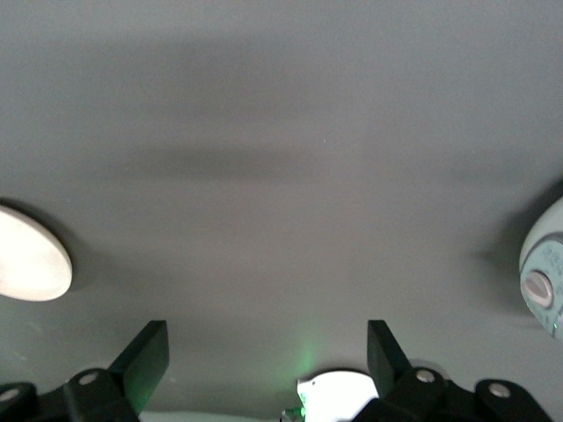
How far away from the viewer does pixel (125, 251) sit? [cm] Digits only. 50.9
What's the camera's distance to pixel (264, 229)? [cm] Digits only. 45.9
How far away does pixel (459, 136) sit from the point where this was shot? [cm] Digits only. 35.9
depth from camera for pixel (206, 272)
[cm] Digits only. 52.1
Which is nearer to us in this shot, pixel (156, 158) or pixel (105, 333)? pixel (156, 158)
